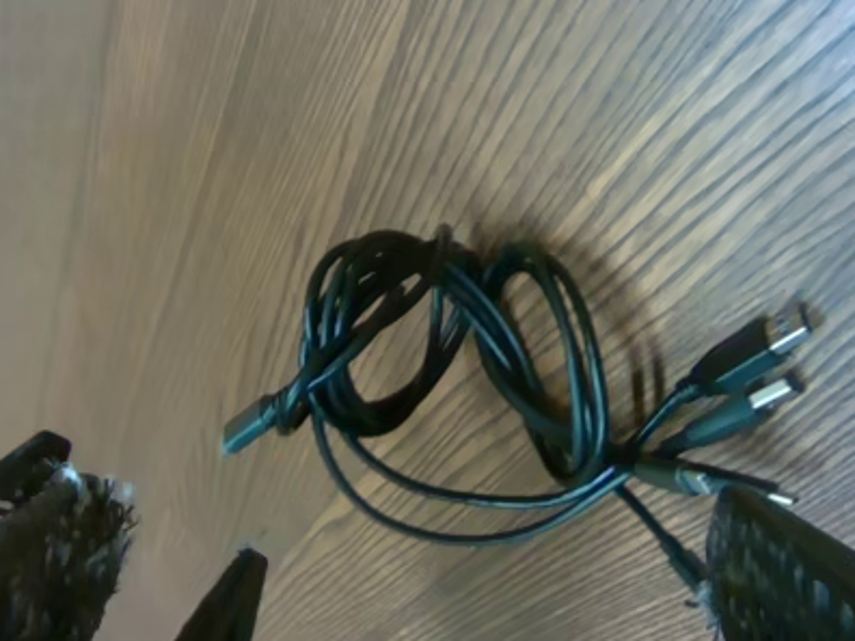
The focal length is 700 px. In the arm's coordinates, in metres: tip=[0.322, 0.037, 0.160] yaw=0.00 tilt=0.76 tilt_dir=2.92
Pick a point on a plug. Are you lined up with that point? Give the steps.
Plug: at (754, 350)
Spot straight below the gripper: (802, 265)
Offset right in the image ≈ -0.008 m
Offset up in the image ≈ -0.029 m
Image right, in the arm's axes = (cos(yaw), sin(yaw)) = (cos(0.00), sin(0.00)) = (1.000, 0.000)
Image up, in the arm's axes = (-sin(yaw), cos(yaw)) = (0.000, 1.000)
Move = offset right × image right + offset up × image up = -0.008 × (1.000, 0.000) + (-0.029) × (0.000, 1.000) = (-0.008, -0.029) m
Goal = tip + move = (0.322, 0.037) + (-0.008, -0.029) = (0.314, 0.008) m
Length of the move = √((-0.008)² + (-0.029)²) = 0.030 m
Lined up (within 0.02 m)? 0.030 ≥ 0.02, so no
